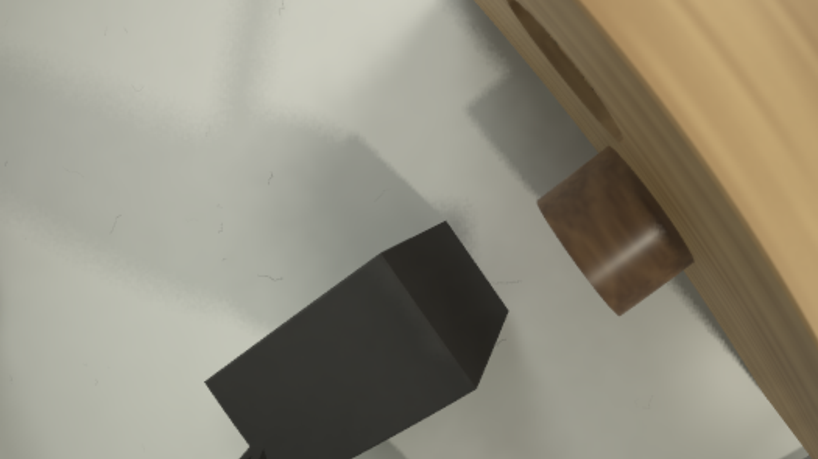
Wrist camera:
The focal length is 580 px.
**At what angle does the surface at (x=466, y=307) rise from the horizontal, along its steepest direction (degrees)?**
90

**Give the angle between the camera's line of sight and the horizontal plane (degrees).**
73

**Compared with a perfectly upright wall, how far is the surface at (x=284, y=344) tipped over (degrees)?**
90

